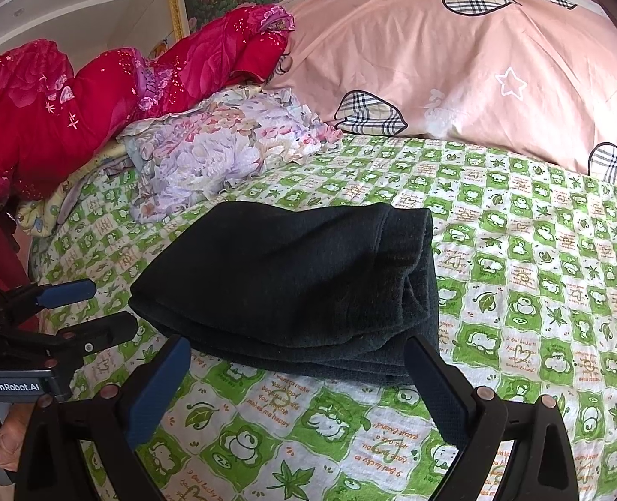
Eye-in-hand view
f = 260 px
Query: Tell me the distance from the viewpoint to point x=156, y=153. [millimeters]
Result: Maybe 454 mm.
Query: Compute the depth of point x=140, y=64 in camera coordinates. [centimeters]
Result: That's 39.1 cm.
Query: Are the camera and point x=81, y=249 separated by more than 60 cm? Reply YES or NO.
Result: NO
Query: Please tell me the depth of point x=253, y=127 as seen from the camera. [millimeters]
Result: Roughly 523 mm from the viewpoint.
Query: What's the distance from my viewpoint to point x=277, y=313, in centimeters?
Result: Somewhere near 16.3 cm.
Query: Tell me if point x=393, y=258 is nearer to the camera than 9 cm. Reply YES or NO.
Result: NO
